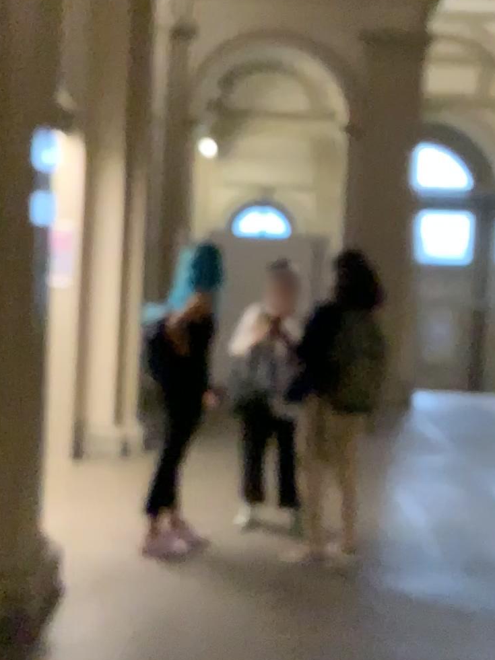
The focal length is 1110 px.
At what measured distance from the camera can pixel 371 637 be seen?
15.0 ft

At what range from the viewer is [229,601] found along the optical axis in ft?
16.3

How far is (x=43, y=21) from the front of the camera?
4685mm

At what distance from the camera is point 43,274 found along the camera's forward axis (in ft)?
15.6
